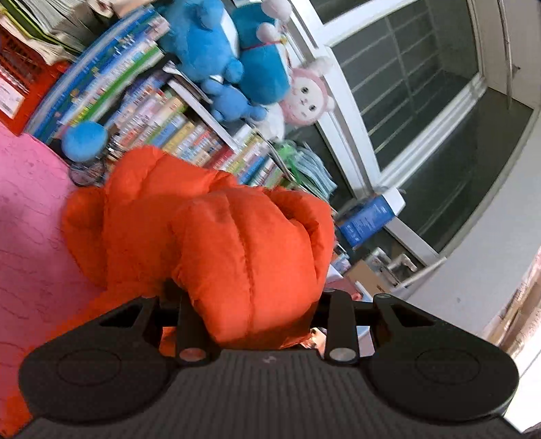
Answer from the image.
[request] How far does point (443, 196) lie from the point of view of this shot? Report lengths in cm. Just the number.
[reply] 145
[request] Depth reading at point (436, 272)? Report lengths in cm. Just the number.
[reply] 76
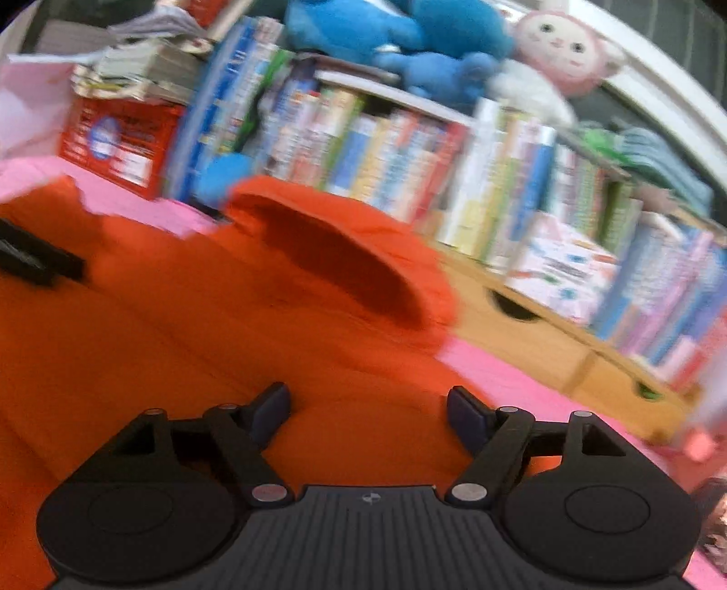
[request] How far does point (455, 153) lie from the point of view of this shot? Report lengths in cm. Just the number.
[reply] 33
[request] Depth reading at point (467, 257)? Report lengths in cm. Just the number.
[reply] 41
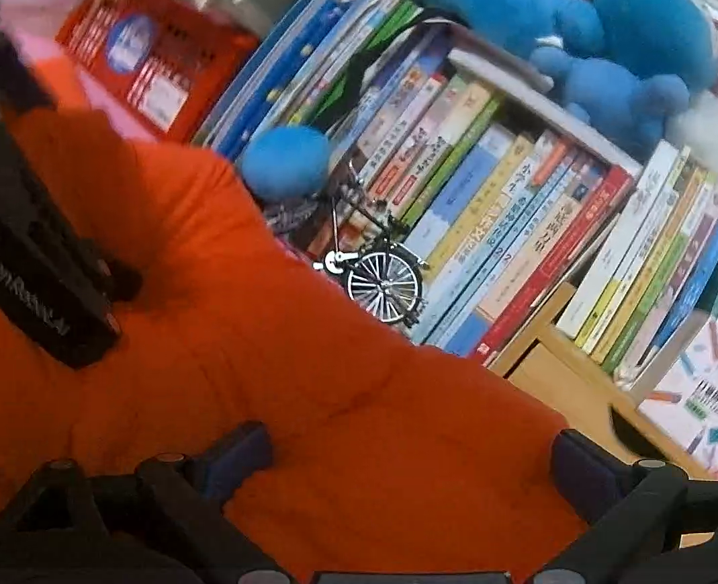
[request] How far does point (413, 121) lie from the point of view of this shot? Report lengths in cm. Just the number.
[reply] 43
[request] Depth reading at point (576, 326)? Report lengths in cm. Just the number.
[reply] 42
